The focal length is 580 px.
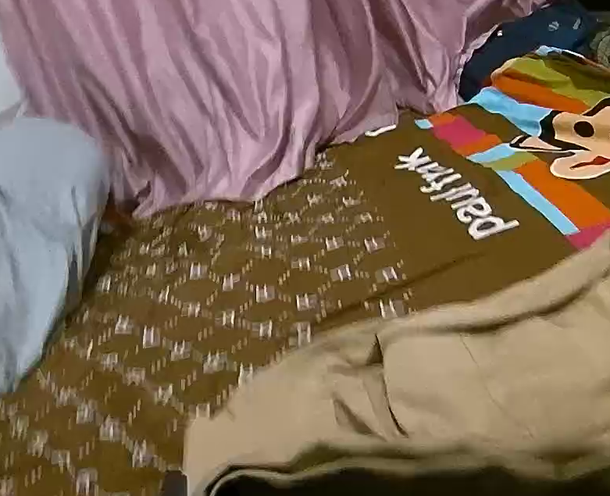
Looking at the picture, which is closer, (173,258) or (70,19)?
(173,258)

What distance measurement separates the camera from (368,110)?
1.474m

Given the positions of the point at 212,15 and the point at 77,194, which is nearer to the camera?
the point at 77,194

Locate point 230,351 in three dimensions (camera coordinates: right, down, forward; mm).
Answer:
(-87, 121, 672)

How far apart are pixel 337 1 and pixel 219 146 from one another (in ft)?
1.679

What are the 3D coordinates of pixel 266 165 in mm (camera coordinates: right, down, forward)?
(-76, -172, 1206)

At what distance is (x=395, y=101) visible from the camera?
153.4 centimetres

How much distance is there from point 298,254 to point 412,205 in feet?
0.664

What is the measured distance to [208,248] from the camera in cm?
98.8

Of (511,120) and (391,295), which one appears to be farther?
(511,120)

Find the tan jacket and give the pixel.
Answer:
(541, 368)

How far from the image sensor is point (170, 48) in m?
1.323

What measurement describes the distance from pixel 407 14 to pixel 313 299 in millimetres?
1062

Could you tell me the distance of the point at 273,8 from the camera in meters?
1.269

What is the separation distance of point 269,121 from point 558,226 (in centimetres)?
71.1

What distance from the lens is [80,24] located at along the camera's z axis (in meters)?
1.295

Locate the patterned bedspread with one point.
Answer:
(229, 305)

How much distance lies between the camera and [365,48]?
1.456 metres

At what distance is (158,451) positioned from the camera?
52.4 cm
